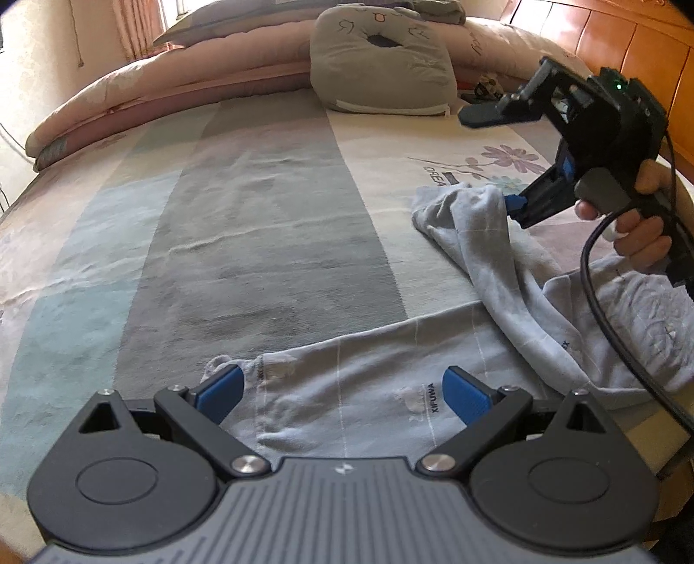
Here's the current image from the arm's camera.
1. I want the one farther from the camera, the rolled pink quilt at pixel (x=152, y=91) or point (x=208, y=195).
the rolled pink quilt at pixel (x=152, y=91)
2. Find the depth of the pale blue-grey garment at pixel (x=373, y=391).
20 cm
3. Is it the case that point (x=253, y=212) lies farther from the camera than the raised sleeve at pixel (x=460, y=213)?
yes
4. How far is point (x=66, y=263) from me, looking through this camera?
30 cm
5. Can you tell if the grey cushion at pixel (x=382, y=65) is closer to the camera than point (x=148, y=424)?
no
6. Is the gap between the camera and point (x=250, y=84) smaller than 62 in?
yes
